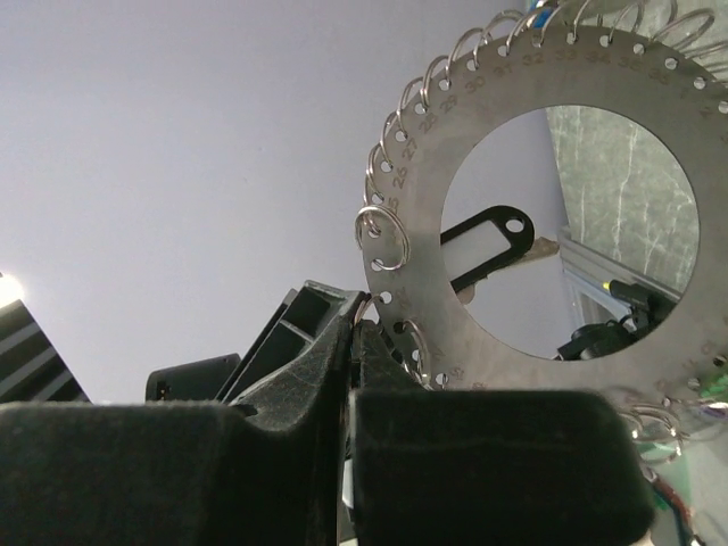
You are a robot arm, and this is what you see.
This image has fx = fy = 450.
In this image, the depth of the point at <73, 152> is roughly 24.6 inches.
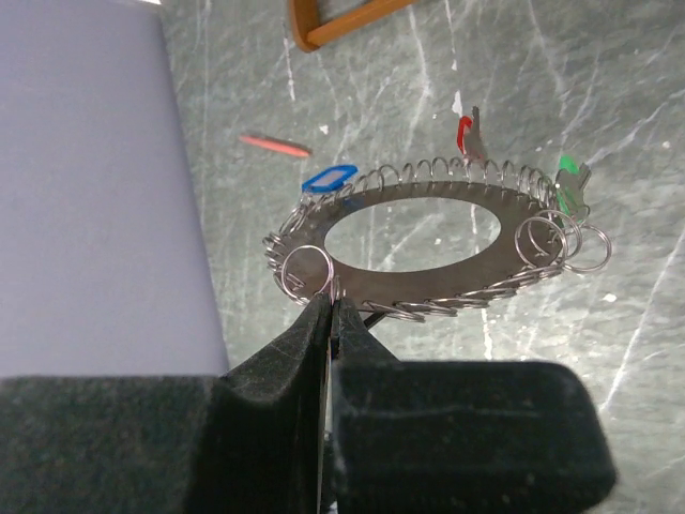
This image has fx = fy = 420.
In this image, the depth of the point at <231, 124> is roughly 25.2 inches.
